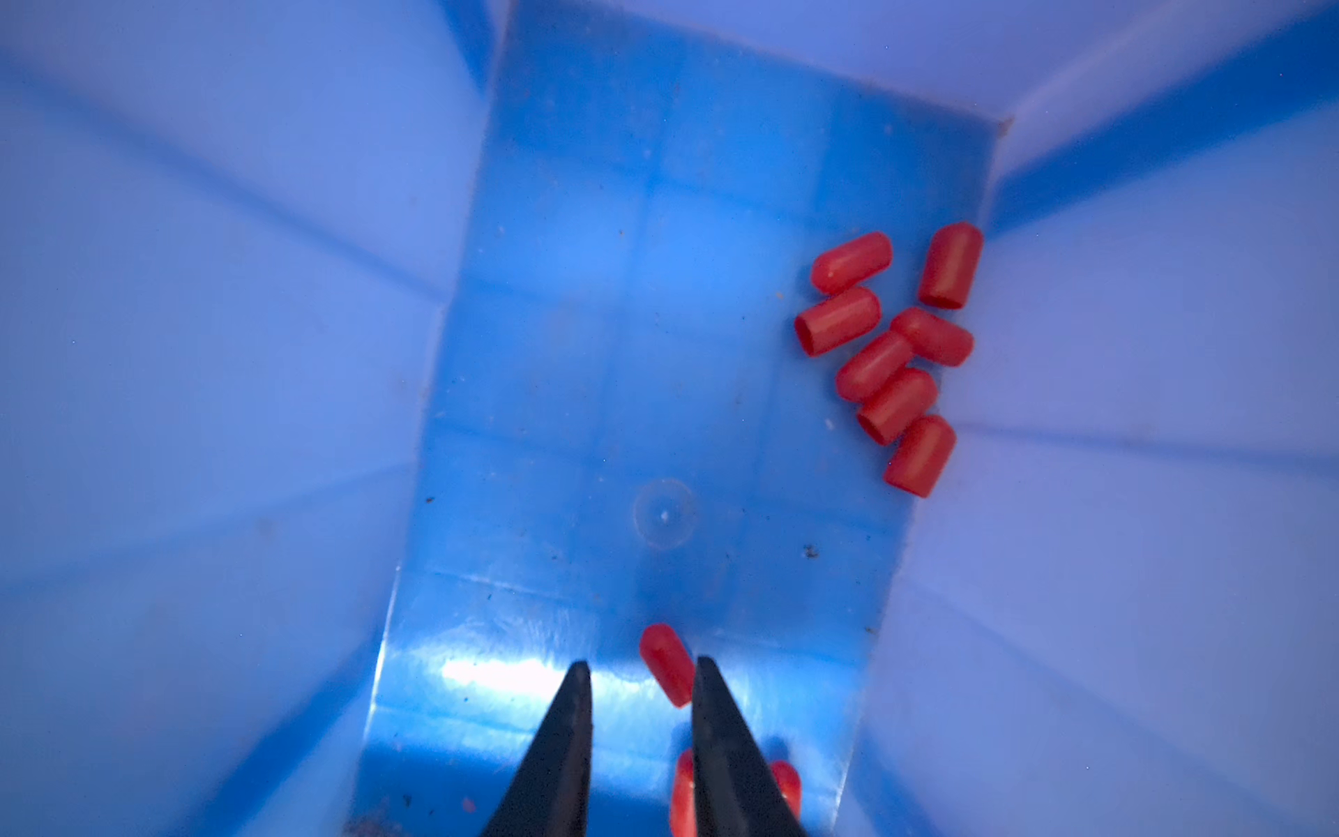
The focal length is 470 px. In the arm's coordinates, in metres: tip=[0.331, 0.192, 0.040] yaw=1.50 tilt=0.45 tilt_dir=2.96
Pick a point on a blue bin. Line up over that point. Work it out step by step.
Blue bin: at (425, 420)
Going straight down, the gripper lands at: (644, 625)
Offset right in the image ≈ -0.056 m
Offset up in the image ≈ 0.049 m
Image right, in the arm's axes = (cos(yaw), sin(yaw)) = (cos(1.50), sin(1.50)) = (0.071, 0.997)
Image up, in the arm's axes = (-sin(yaw), cos(yaw)) = (-0.997, 0.071)
Move = offset right × image right + offset up × image up = -0.056 × (0.071, 0.997) + 0.049 × (-0.997, 0.071) = (-0.053, -0.052) m
Goal = tip + move = (0.331, 0.192) + (-0.053, -0.052) = (0.278, 0.140) m
Distance to move = √((-0.053)² + (-0.052)²) = 0.074 m
Lined up already (within 0.02 m)? 0.074 ≥ 0.02, so no
